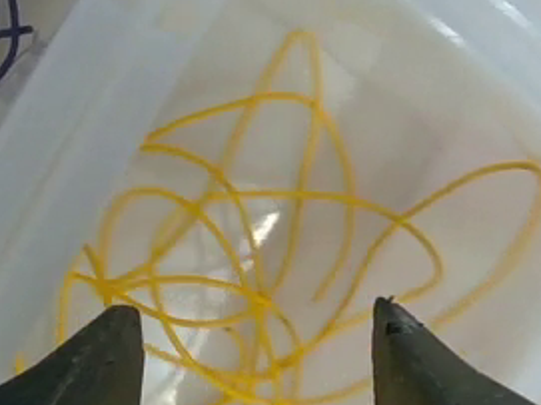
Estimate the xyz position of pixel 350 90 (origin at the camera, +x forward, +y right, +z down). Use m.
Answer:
(0.227, 0.023, -0.032)

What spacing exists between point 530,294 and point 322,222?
63 mm

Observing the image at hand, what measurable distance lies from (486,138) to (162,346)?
0.114 metres

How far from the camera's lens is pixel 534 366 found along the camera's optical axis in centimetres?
18.6

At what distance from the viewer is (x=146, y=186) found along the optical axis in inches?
8.46

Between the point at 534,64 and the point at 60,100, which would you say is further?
the point at 534,64

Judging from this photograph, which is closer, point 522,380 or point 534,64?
point 534,64

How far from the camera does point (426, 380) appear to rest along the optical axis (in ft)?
0.336

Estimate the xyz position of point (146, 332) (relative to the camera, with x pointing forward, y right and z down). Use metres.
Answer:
(0.223, -0.036, 0.037)

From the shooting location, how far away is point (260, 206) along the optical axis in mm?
227

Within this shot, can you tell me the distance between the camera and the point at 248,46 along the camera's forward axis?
215 millimetres

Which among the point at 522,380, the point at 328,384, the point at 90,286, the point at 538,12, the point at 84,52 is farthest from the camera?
the point at 328,384

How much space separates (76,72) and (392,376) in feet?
0.237

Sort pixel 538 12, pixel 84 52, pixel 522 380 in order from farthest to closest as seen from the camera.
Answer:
pixel 522 380, pixel 538 12, pixel 84 52

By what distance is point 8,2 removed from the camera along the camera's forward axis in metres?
0.193

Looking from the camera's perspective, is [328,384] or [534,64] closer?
[534,64]

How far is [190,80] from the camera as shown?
0.212m

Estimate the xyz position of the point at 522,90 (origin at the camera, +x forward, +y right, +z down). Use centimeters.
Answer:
(16.4, 5.2, -2.3)

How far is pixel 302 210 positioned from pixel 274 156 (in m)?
0.019

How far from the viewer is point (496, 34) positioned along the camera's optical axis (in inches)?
6.21

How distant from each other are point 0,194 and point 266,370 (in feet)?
0.411

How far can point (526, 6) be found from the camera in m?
0.158

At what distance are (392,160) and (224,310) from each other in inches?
2.65
